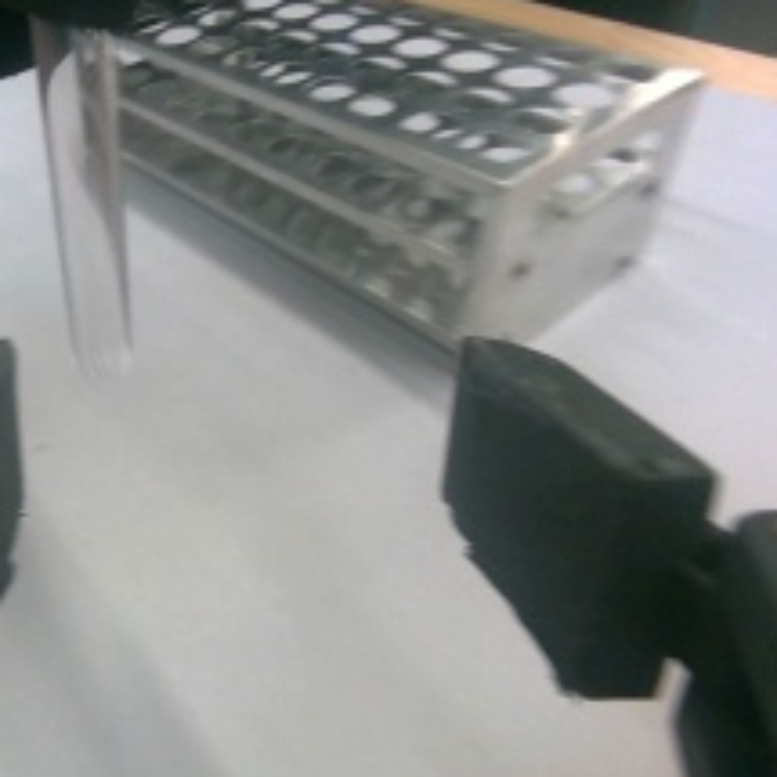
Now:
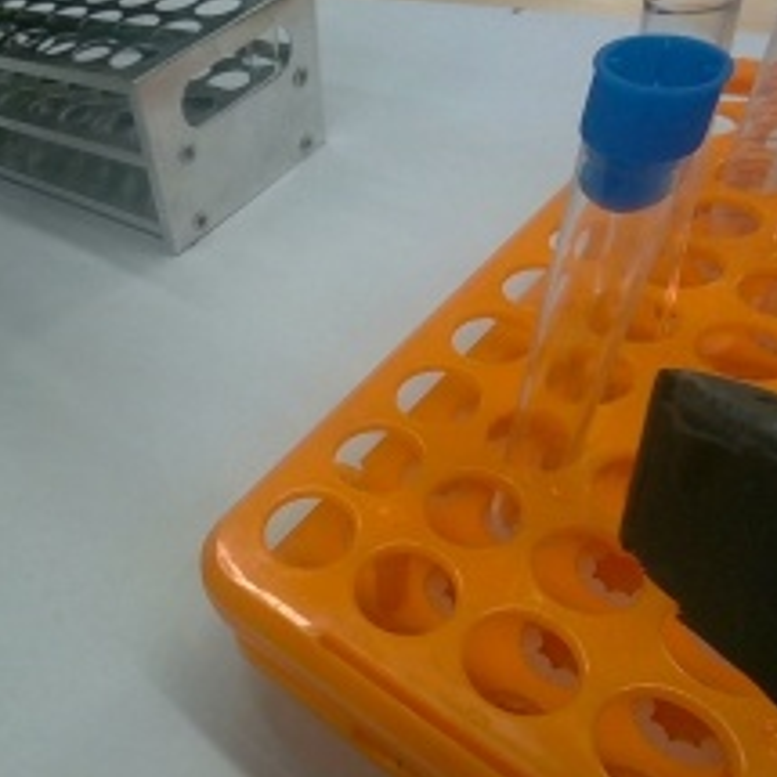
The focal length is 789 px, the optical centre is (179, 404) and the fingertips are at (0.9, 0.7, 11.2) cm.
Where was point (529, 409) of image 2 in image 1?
out of view
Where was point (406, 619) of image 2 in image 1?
out of view
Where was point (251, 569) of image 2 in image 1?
out of view
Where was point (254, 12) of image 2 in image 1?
[637, 113]
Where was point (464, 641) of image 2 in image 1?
out of view
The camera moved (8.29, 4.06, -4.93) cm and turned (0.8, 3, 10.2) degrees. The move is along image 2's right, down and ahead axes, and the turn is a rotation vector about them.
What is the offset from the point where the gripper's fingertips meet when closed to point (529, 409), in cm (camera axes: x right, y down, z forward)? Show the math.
In image 1: out of view, so can't triangulate
Depth ≈ 15.1 cm
Right of the camera = (x - centre x) * depth / focal length = (529 - 179) * 15.1 / 789 = 6.7 cm
Down from the camera = (y - centre y) * depth / focal length = (409 - 404) * 15.1 / 789 = 0.1 cm
Offset = (right, down, depth) - fingertips = (6.7, 0.1, 15.1) - (0.9, 0.7, 11.2) = (5.8, -0.6, 3.9) cm
Would the fingertips close on that exact spot? no
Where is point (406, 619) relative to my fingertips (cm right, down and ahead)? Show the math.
In image 1: out of view, so can't triangulate
Depth ≈ 14.9 cm
Right of the camera = (x - centre x) * depth / focal length = (406 - 179) * 14.9 / 789 = 4.3 cm
Down from the camera = (y - centre y) * depth / focal length = (619 - 404) * 14.9 / 789 = 4.1 cm
Offset = (right, down, depth) - fingertips = (4.3, 4.1, 14.9) - (0.9, 0.7, 11.2) = (3.4, 3.4, 3.7) cm
Would the fingertips close on that exact spot? no
